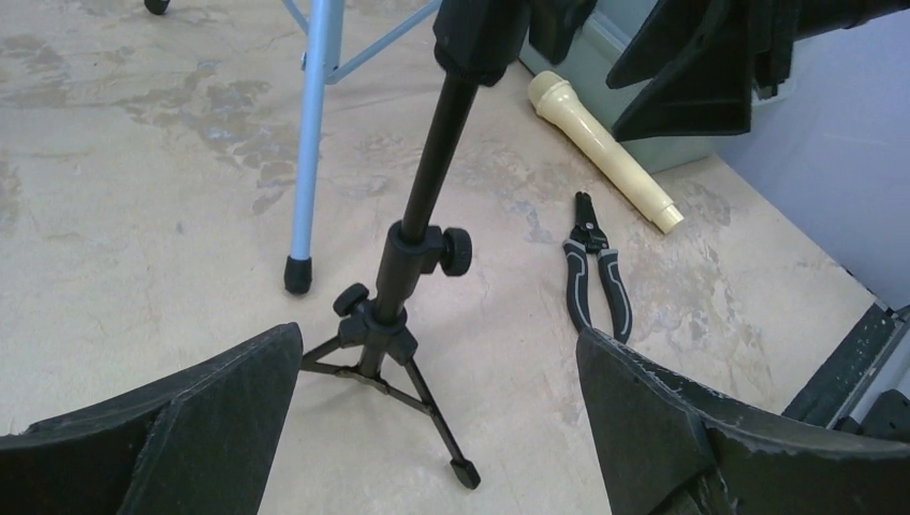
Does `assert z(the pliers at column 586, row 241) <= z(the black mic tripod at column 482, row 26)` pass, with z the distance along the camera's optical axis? no
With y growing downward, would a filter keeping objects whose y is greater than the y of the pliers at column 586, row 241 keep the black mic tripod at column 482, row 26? no
